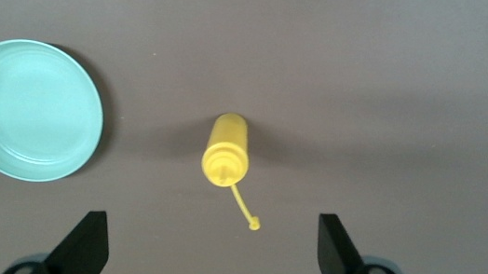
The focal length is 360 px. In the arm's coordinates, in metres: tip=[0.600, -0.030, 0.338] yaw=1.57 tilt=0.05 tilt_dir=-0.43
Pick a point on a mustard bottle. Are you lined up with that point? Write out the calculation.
Mustard bottle: at (226, 152)
Where the gripper would land: (234, 93)
Error right in the picture ≈ -0.005 m
Error up in the picture ≈ -0.036 m
Picture right, in the arm's axes = (cos(yaw), sin(yaw)) = (cos(1.57), sin(1.57)) = (0.001, 1.000)
Picture up, in the arm's axes = (-sin(yaw), cos(yaw)) = (-1.000, 0.001)
Move = error right × picture right + error up × picture up = -0.005 × (0.001, 1.000) + (-0.036) × (-1.000, 0.001) = (0.036, -0.005) m
New position = tip + move = (0.600, -0.030) + (0.036, -0.005) = (0.636, -0.035) m
Distance to move = √(0.036² + (-0.005)²) = 0.036 m
Lined up (within 0.02 m)? 0.036 ≥ 0.02, so no
